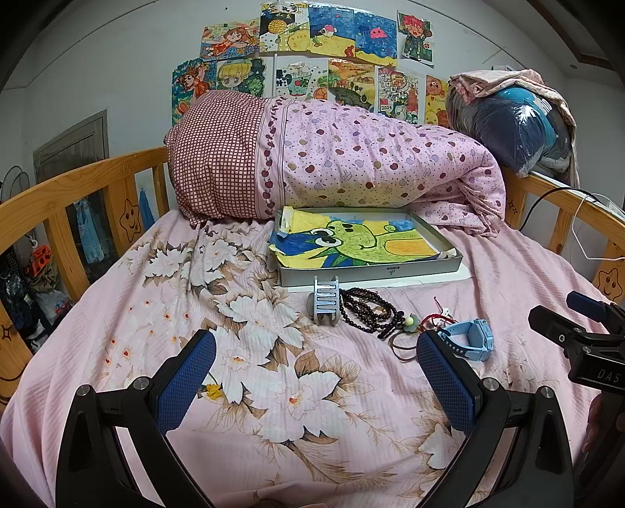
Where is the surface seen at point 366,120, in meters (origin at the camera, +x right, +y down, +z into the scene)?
(0.140, -0.380, 0.549)

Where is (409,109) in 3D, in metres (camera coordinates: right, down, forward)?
(0.547, -0.876, 1.078)

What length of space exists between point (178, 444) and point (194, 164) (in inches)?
21.43

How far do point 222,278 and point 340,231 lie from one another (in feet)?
0.930

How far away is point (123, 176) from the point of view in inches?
14.97

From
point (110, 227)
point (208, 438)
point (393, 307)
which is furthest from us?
point (110, 227)

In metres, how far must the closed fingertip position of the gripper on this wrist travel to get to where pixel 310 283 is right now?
0.238

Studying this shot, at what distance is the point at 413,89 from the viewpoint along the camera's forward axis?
3.317ft

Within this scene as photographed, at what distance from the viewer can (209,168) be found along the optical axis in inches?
18.89

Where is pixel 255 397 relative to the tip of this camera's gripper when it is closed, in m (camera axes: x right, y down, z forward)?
(-0.056, 0.095, 0.072)

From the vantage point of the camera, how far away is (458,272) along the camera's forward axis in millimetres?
411

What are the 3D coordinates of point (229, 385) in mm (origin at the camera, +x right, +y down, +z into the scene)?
(-86, 124, 211)

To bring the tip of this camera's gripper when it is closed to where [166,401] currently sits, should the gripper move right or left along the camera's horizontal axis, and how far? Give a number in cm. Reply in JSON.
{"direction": "left", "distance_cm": 5.0}

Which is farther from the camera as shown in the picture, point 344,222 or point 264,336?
point 344,222

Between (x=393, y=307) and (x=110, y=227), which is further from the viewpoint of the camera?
(x=110, y=227)

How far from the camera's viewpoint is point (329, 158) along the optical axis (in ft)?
1.608

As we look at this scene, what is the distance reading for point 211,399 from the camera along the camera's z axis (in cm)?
19.3

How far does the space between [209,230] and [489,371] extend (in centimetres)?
59.7

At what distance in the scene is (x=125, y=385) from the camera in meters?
0.176

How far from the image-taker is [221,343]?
0.258 meters

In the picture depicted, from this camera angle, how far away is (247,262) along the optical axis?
0.424 metres

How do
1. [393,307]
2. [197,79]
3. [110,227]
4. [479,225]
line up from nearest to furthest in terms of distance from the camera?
[393,307] < [110,227] < [479,225] < [197,79]

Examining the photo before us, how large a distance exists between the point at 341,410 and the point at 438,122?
1.551 meters

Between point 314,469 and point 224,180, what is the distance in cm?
54.4

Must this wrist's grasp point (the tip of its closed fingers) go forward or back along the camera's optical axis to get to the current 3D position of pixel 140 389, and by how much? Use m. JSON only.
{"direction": "back", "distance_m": 0.073}

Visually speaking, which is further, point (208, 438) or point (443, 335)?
point (443, 335)

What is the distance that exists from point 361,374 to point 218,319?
0.187 metres
